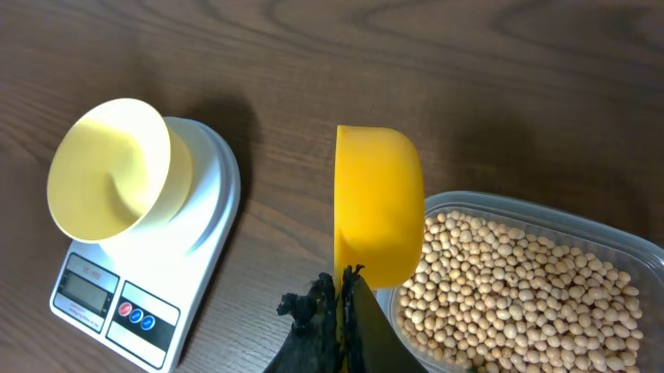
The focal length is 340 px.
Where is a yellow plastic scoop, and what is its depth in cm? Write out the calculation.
Position in the image: (379, 184)
Edges: (334, 206), (423, 208)
Size in the image = √((423 − 334)² + (208 − 206)²) = 89 px
Real size ≈ 3.1 cm
Depth = focal length × real size ÷ size in the image = 340 × 3.1 ÷ 89 = 11.8 cm
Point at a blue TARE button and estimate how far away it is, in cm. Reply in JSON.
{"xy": [137, 314], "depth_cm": 29.7}
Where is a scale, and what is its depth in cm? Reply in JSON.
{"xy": [130, 286], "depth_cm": 30.4}
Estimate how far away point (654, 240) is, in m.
0.237
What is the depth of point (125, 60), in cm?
40.7
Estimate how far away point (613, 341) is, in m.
0.189
